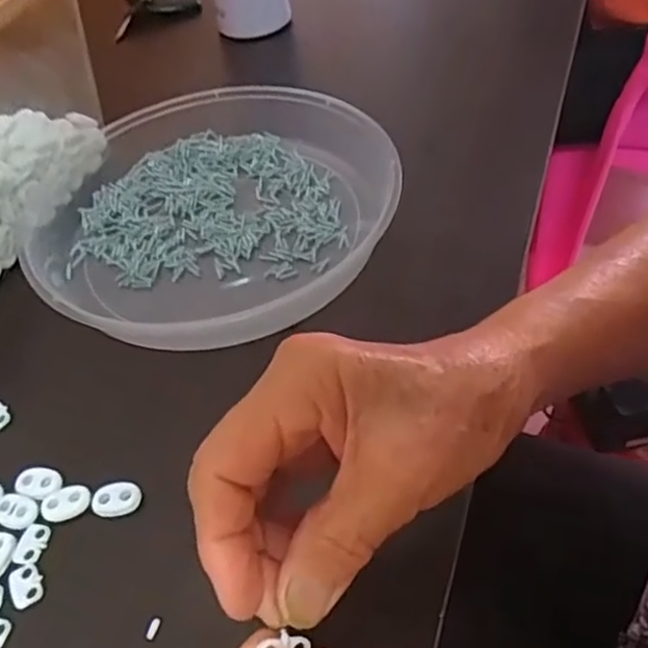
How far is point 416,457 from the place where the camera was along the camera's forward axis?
0.20m

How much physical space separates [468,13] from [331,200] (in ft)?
1.33

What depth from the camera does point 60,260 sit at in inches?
17.39

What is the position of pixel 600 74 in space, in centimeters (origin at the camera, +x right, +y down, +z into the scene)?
(36.9, -33.3, 88.6)

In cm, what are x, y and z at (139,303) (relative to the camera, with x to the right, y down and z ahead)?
(-11.4, -1.3, 41.6)

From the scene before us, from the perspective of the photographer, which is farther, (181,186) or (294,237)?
(181,186)

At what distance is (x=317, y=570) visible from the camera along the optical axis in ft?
0.67

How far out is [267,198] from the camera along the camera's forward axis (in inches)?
18.34

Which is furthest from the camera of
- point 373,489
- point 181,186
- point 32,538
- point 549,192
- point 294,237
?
point 549,192

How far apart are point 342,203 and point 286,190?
0.04 metres

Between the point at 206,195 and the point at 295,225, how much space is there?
3.06 inches

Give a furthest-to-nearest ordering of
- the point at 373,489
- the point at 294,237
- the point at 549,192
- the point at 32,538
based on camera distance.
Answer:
the point at 549,192, the point at 294,237, the point at 32,538, the point at 373,489

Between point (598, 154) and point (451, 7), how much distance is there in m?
0.42

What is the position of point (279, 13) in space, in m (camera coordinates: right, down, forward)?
(-0.043, -0.302, 0.647)

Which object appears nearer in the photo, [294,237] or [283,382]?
[283,382]

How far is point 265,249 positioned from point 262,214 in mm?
34

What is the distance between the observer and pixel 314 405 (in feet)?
0.65

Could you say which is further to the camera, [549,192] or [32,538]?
[549,192]

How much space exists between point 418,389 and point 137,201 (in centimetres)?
33.7

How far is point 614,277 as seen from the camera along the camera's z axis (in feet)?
0.87

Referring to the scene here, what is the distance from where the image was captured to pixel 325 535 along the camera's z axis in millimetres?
203

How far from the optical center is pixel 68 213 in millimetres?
479

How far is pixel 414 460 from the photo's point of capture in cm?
19.6
